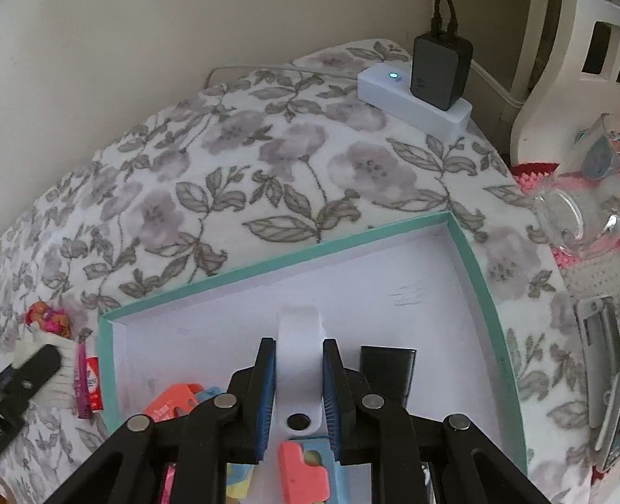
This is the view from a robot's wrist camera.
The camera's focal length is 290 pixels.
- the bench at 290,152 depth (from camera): 26.2 cm.
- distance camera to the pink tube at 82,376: 20.2 cm.
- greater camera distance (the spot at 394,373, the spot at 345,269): The spot at 345,269.
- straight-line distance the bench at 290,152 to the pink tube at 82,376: 31.1 cm.
